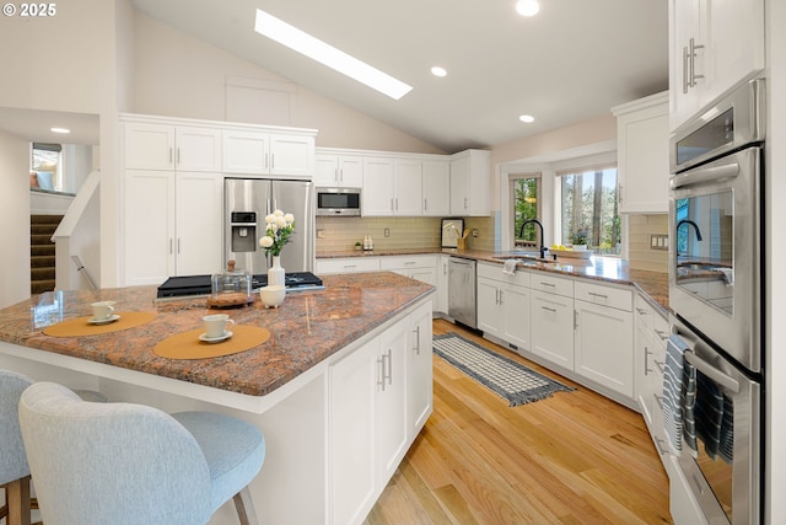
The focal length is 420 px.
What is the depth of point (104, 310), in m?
1.636
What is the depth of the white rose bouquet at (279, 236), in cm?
208.6
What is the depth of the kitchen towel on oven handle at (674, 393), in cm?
139.9
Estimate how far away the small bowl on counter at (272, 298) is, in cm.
192.8
